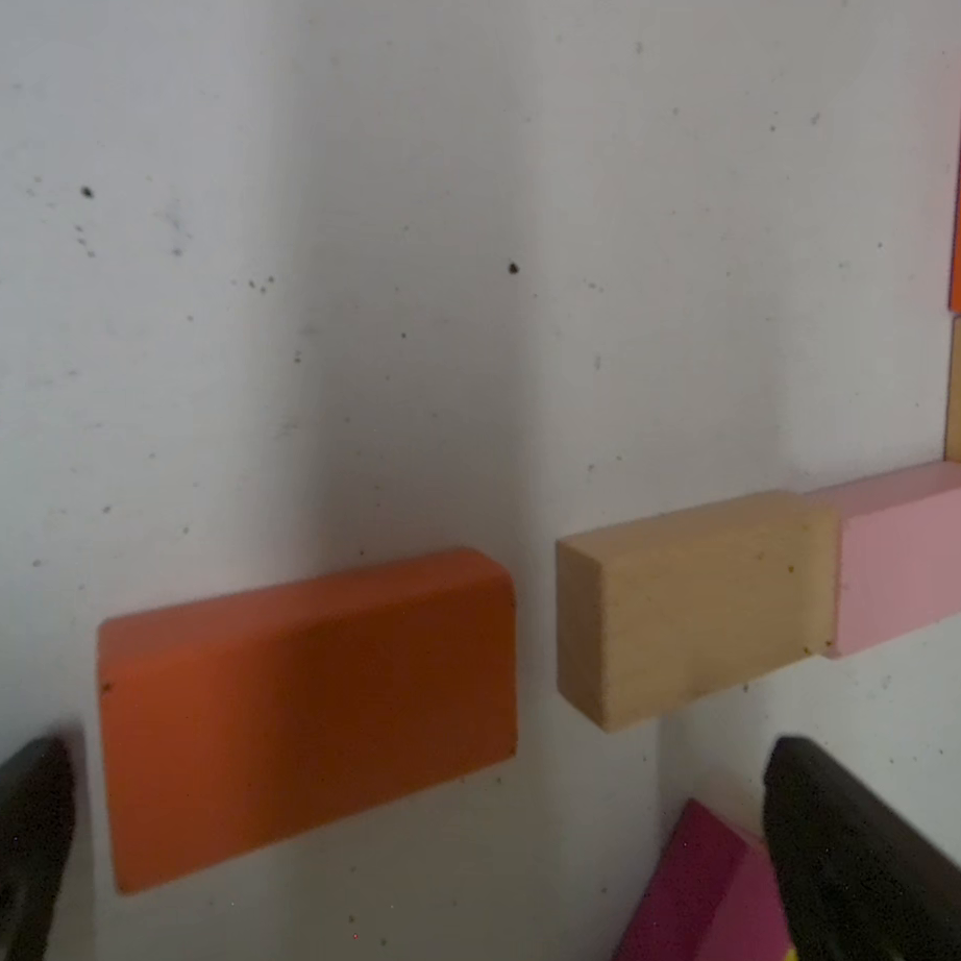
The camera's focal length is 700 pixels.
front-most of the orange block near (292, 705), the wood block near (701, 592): the orange block
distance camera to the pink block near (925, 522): 15.8 cm
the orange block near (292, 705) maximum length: 6.1 cm
